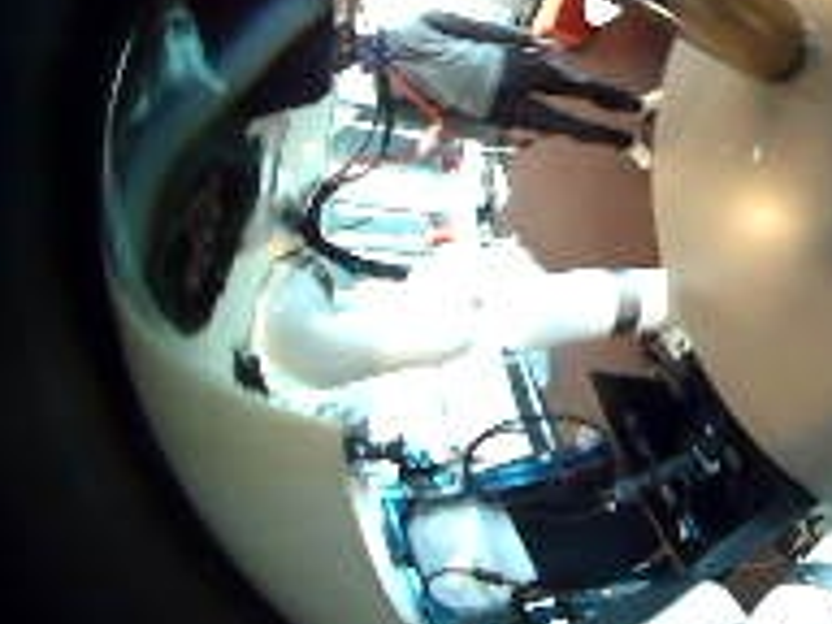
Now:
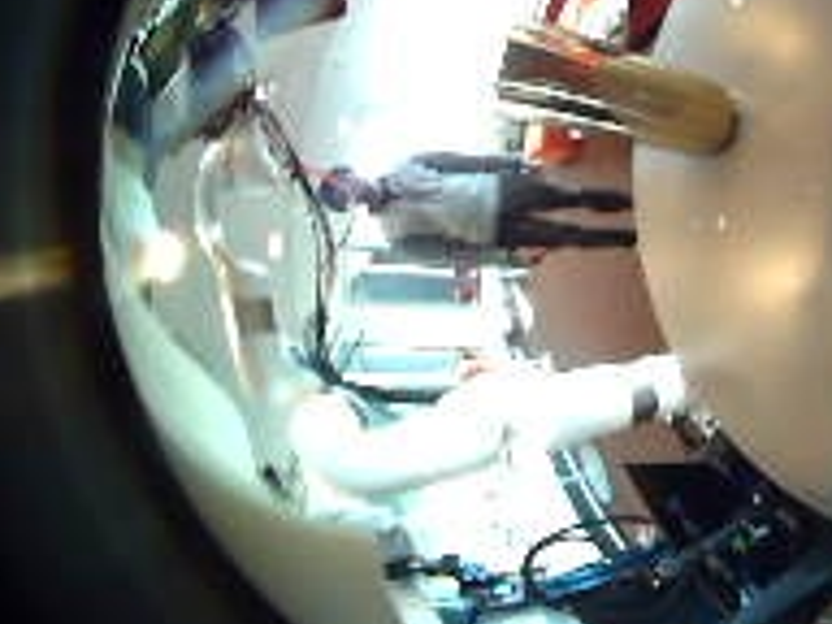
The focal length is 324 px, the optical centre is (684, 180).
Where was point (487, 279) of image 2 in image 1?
[470, 151]
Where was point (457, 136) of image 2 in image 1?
[466, 0]
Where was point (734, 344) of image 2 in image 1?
[732, 278]
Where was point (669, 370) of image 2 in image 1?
[655, 287]
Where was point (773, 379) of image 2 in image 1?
[764, 322]
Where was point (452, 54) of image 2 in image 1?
out of view
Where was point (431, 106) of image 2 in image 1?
out of view
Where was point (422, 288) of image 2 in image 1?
[402, 149]
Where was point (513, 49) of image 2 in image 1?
out of view
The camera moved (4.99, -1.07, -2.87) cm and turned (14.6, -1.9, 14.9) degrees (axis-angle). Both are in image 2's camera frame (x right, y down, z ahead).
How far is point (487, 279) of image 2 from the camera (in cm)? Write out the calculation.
Same point in image 1: (470, 151)
Lens distortion: too large to triangulate
Estimated depth ~ 427.3 cm
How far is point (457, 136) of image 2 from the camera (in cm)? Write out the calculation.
Same point in image 1: (466, 0)
Lens distortion: too large to triangulate
Estimated depth ~ 433.5 cm
